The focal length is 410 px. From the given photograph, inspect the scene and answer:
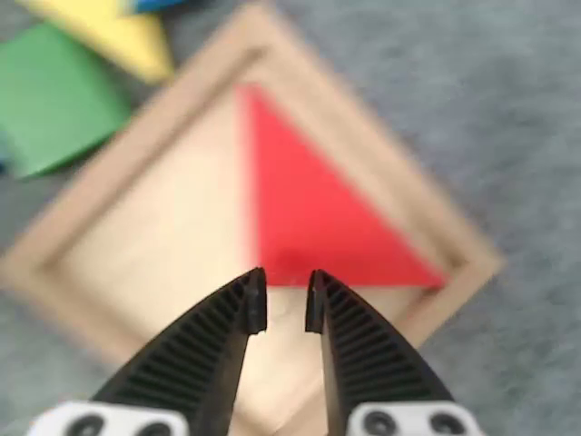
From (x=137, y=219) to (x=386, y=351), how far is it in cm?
9.1

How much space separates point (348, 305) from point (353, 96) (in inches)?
2.89

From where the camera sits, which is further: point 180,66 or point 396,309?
point 396,309

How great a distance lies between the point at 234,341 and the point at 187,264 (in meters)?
0.050

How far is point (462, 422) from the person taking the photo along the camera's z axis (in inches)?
2.94

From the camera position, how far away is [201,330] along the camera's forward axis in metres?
0.097

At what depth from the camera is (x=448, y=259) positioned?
0.490 ft

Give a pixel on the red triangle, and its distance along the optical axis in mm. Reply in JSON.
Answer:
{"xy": [318, 218], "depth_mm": 140}

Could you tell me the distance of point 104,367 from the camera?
147 mm

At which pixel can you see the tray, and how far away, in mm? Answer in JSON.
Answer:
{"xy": [108, 177], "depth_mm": 133}

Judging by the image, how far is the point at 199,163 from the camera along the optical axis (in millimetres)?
137

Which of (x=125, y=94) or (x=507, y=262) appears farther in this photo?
(x=507, y=262)

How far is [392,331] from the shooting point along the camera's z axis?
100mm

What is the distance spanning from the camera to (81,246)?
0.451 feet

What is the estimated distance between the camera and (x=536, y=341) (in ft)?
0.544

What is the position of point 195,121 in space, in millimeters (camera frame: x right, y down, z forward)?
(-34, -32, 136)

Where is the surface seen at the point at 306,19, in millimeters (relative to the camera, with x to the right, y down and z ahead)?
(3, -66, 137)
